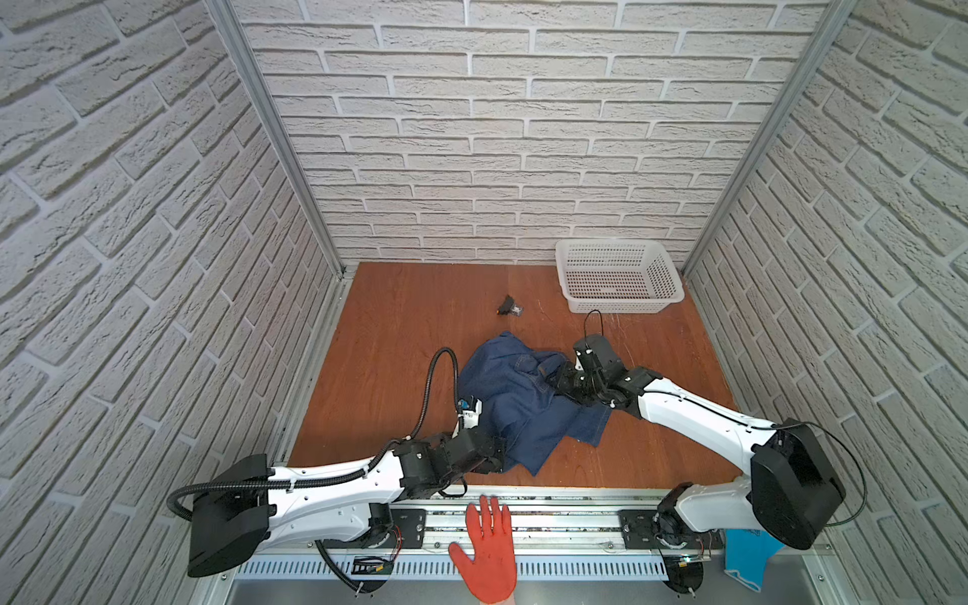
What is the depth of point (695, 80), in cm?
83.5
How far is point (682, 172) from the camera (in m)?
1.019
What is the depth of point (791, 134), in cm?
85.5
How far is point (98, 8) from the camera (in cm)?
49.9
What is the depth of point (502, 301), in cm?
114.8
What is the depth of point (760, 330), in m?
0.935
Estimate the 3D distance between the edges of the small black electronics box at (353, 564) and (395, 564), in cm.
9.3
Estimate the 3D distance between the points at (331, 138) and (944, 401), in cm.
129.4
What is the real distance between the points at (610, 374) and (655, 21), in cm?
72.3
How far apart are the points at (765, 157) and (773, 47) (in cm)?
24.9
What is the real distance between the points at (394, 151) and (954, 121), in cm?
104.7
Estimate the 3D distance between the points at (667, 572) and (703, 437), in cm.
38.7
